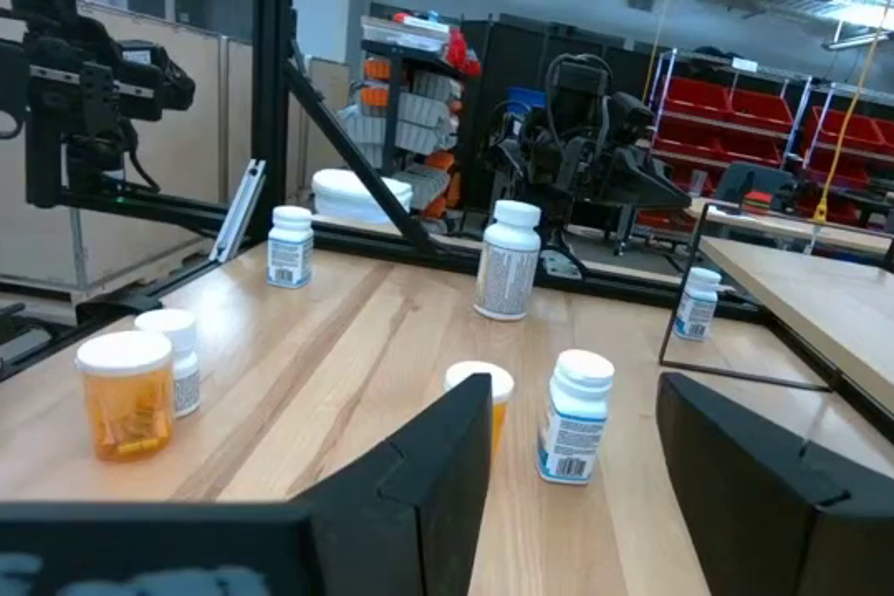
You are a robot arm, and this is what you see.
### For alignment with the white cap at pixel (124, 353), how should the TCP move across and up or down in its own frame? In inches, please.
left by 9.3 inches / down by 3.1 inches

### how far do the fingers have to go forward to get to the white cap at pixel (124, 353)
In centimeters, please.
about 17.5 centimeters

